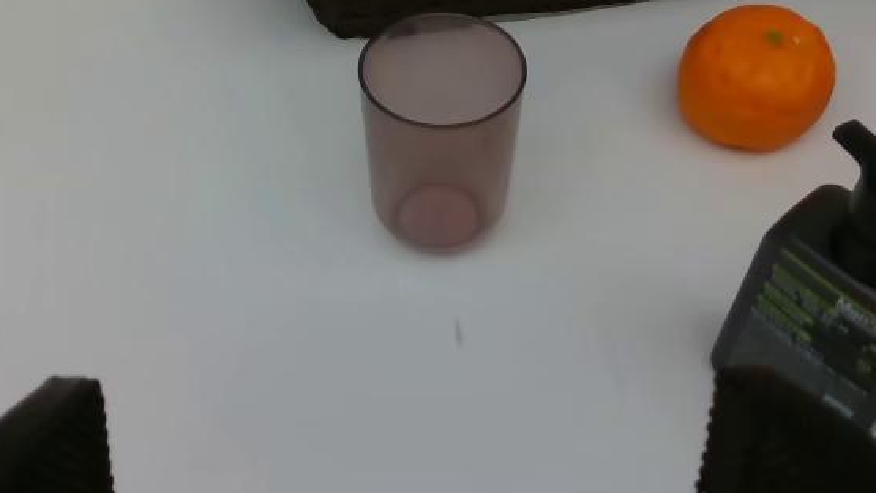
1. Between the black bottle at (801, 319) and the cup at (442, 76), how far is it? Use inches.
6.9 inches
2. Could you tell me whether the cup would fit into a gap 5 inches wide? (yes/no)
Yes
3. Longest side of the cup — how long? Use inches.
About 4.3 inches, I think.
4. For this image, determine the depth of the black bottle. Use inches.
I'd say 13.7 inches.
